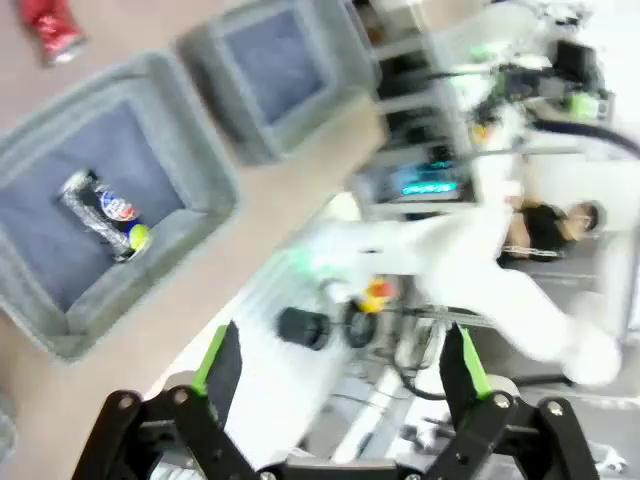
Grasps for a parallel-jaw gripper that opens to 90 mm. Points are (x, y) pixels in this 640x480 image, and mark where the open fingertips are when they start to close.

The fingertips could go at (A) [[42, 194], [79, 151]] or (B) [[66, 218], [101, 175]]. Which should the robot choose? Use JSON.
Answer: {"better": "B", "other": "slips"}

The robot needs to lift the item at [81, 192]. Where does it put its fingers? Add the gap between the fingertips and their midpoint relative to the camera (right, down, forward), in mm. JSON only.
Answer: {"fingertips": [[82, 237], [122, 193]], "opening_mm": 68, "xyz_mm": [-245, -34, 351]}

